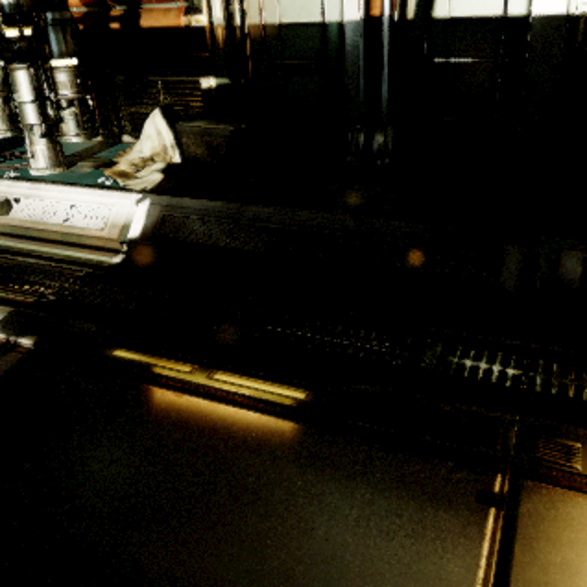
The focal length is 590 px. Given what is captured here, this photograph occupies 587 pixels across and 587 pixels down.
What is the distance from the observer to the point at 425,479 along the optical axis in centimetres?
286

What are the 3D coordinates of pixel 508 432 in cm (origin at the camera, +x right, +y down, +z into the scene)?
(109, 70, 304)

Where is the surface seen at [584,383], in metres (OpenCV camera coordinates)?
(1.66, 0.50, 3.40)

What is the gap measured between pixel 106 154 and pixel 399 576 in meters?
6.20

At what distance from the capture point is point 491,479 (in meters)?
2.83

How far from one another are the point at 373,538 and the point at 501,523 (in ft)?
1.83

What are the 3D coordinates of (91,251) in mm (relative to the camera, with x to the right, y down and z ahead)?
(-1911, -407, 5585)

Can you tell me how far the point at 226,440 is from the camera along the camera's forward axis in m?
3.17

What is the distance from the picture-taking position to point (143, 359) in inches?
151

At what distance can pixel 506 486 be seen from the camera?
2787 millimetres

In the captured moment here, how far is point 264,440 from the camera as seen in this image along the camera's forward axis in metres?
3.16

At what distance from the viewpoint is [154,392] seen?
11.7ft

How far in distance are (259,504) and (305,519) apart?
0.23 m

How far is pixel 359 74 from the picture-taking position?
5.96m

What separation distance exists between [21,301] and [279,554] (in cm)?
322

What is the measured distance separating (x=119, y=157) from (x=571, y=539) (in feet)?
19.6

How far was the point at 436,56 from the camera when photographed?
571cm
